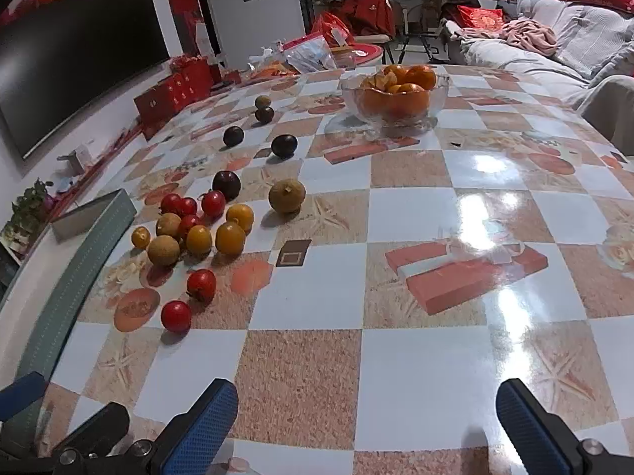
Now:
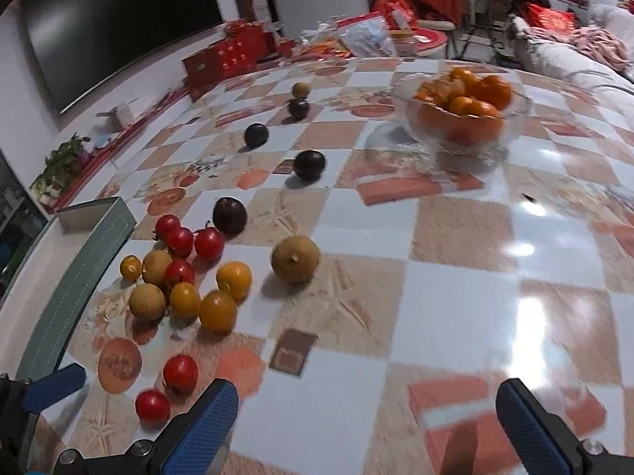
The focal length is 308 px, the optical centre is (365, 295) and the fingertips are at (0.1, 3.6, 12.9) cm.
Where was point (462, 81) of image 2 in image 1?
[394, 73]
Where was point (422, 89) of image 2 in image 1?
[364, 84]
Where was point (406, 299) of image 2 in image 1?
[372, 209]
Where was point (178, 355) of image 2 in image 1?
[201, 269]
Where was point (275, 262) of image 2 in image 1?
[273, 196]
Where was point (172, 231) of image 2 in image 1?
[178, 203]
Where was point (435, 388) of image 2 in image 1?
[406, 252]
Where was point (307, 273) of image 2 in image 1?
[297, 204]
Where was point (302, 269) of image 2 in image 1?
[294, 199]
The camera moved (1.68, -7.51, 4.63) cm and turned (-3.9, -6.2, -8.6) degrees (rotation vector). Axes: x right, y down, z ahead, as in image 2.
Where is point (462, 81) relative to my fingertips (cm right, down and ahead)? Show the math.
Same point in image 1: (394, 73)
Lens distortion: too large to triangulate
Depth by eye ≈ 22.1 cm
Right of the camera ≈ 8.8 cm
Down from the camera ≈ -19.5 cm
From the fingertips = (right, down, depth) - fingertips = (8.8, -19.5, 22.1) - (0.1, 3.6, 12.9) = (8.7, -23.1, 9.2) cm
Would the fingertips close on that exact spot? no
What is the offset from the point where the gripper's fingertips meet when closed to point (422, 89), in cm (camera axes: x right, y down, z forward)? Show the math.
Same point in image 1: (364, 84)
Lens distortion: too large to triangulate
Depth by eye ≈ 24.3 cm
Right of the camera ≈ 5.4 cm
Down from the camera ≈ -19.7 cm
From the fingertips = (right, down, depth) - fingertips = (5.4, -19.7, 24.3) - (0.1, 3.6, 12.9) = (5.3, -23.3, 11.4) cm
Would the fingertips close on that exact spot? no
